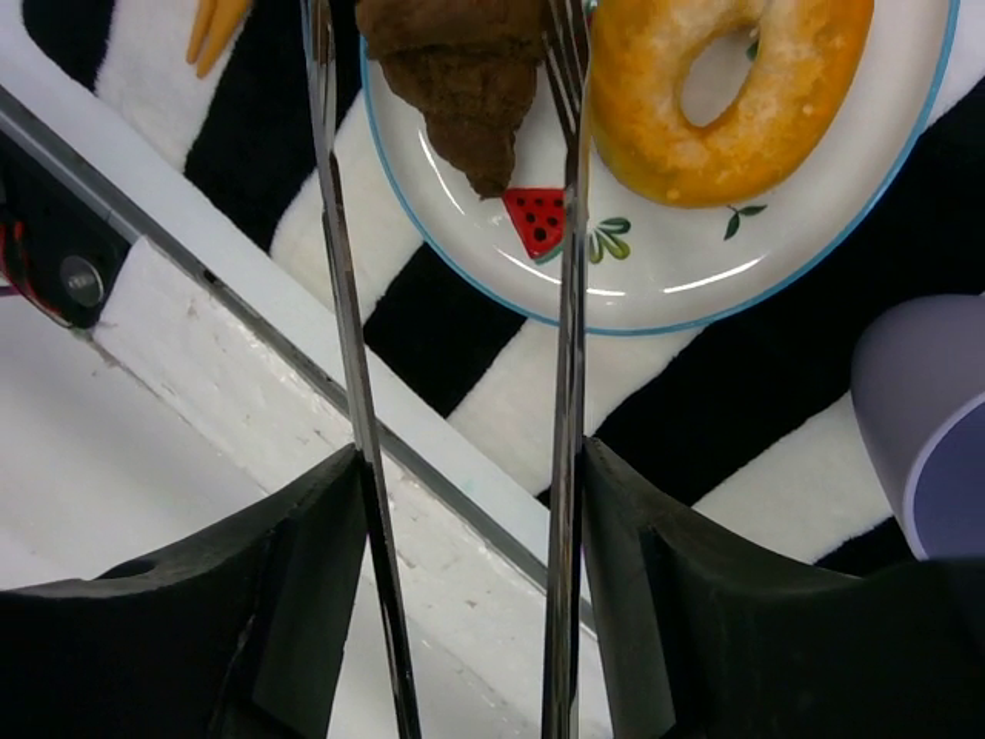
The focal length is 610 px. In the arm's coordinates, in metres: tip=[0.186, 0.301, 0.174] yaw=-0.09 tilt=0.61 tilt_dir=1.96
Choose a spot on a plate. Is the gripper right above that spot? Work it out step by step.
Plate: at (661, 267)
Spot straight below the gripper: (575, 320)
Offset right in the image ~ 0.035 m
Offset up in the image ~ 0.026 m
Image right, in the arm's axes = (cos(yaw), sin(yaw)) = (cos(-0.09), sin(-0.09)) = (0.996, -0.090)
Image up, in the arm's axes = (-sin(yaw), cos(yaw)) = (0.090, 0.996)
Move = offset right * image right + offset up * image up = 0.035 * (0.996, -0.090) + 0.026 * (0.090, 0.996) = (0.037, 0.023) m
Target = tip + move = (0.186, 0.301) + (0.037, 0.023) = (0.223, 0.324) m
Length of the move = sqrt(0.037**2 + 0.023**2) = 0.044 m
Lined up (within 0.02 m)? 0.044 >= 0.02, so no
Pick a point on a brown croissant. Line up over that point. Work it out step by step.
Brown croissant: at (462, 70)
Spot straight below the gripper: (575, 320)
Offset right in the image ~ -0.030 m
Offset up in the image ~ 0.095 m
Image right, in the arm's axes = (cos(yaw), sin(yaw)) = (cos(-0.09), sin(-0.09)) = (0.996, -0.090)
Image up, in the arm's axes = (-sin(yaw), cos(yaw)) = (0.090, 0.996)
Move = offset right * image right + offset up * image up = -0.030 * (0.996, -0.090) + 0.095 * (0.090, 0.996) = (-0.021, 0.097) m
Target = tip + move = (0.186, 0.301) + (-0.021, 0.097) = (0.165, 0.398) m
Length of the move = sqrt((-0.021)**2 + 0.097**2) = 0.099 m
Lined up already (within 0.02 m)? 0.099 >= 0.02, so no
